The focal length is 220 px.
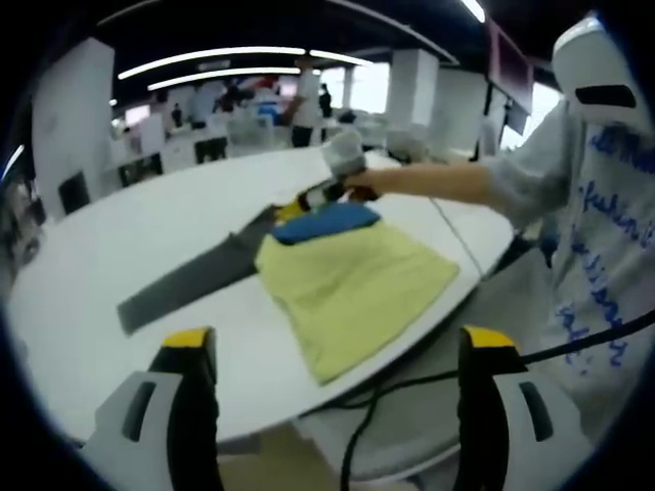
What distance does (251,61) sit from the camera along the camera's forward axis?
4133 millimetres

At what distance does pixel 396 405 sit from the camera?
0.215m

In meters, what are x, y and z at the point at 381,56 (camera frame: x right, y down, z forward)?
(1.138, -4.586, 3.922)

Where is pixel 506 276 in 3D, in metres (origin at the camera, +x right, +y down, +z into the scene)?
(0.327, 0.070, 0.319)

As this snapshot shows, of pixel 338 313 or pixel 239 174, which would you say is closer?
pixel 338 313

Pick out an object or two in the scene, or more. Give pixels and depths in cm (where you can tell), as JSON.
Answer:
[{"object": "dark grey template", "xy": [189, 281], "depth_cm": 34.6}, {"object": "grey printed shirt", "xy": [604, 225]}, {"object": "yellow garment", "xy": [353, 286], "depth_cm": 38.0}]

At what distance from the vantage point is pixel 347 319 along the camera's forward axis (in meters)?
0.323

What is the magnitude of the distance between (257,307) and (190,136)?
2.542 m

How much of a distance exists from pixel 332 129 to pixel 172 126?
4.760 metres

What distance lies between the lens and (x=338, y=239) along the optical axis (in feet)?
1.624

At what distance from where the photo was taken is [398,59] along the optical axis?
3.293 m

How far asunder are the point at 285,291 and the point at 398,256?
0.254 metres

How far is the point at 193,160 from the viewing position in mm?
1861

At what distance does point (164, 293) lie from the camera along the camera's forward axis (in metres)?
0.310

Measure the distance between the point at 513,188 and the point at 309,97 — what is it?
204.6 cm

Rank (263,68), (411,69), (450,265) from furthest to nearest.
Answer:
(263,68) → (411,69) → (450,265)

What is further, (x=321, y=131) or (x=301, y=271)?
(x=321, y=131)

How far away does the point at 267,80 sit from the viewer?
4567 millimetres
